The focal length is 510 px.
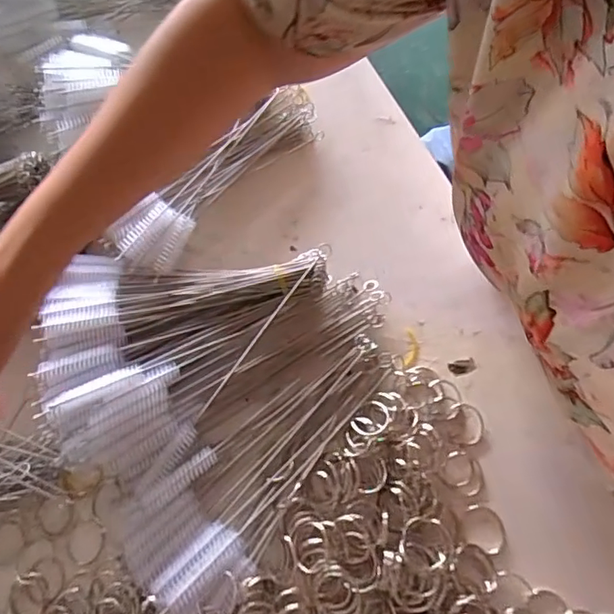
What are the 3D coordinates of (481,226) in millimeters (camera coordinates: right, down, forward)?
(94, -47, 288)

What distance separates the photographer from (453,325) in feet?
1.285

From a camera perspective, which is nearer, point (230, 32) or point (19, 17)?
point (230, 32)

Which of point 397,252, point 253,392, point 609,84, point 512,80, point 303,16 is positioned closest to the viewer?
point 609,84

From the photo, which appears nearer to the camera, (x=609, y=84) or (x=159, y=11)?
(x=609, y=84)

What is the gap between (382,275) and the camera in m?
0.404

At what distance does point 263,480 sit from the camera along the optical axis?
0.351 m

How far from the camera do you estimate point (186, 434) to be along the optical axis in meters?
0.346

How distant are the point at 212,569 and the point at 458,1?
33.1 centimetres

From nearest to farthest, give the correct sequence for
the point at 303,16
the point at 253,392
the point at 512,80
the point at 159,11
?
the point at 512,80 → the point at 303,16 → the point at 253,392 → the point at 159,11

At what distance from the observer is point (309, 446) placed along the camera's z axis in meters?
0.358

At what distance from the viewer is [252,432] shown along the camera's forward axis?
0.362 metres

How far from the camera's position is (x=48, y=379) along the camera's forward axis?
0.336 metres

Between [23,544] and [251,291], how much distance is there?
0.218 metres

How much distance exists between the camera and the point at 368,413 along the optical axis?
36.7 centimetres

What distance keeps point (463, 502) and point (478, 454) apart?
3.0 centimetres

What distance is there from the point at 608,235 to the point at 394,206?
21.1 cm

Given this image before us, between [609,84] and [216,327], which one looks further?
[216,327]

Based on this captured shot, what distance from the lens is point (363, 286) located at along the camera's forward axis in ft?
1.304

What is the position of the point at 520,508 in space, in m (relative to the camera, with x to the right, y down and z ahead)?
(0.125, 0.114, 0.358)

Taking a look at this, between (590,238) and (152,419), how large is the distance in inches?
10.45

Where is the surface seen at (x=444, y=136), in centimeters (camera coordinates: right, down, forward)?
(13.3, -16.8, 49.0)

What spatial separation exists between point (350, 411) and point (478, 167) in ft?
0.582
